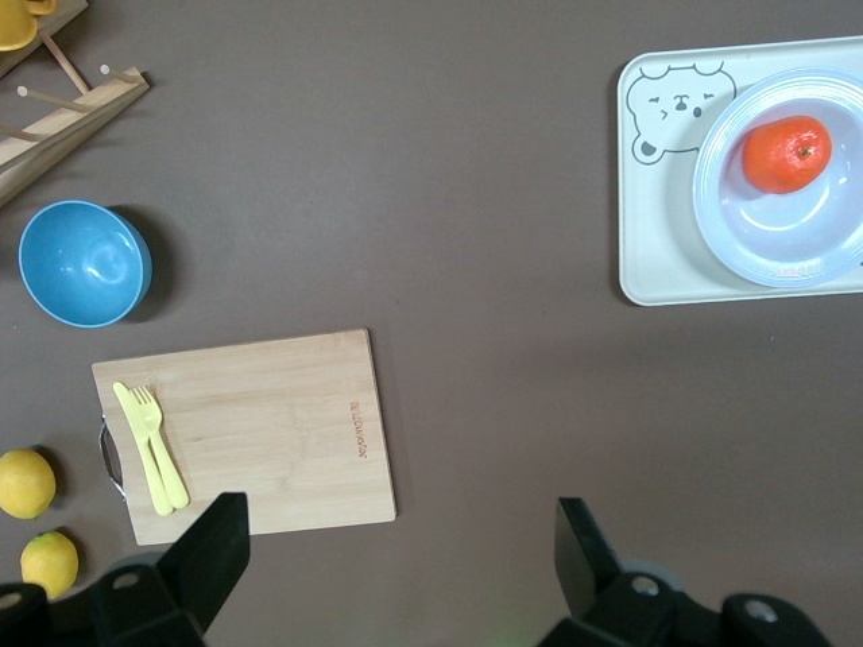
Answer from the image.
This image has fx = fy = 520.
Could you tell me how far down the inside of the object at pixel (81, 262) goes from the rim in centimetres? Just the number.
4
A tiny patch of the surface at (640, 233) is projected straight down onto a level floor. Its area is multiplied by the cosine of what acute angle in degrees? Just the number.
1
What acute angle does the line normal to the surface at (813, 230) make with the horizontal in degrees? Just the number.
89
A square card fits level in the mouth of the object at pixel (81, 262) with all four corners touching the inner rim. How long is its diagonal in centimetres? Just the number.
13
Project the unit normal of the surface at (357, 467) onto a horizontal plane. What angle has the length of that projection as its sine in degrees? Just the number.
1
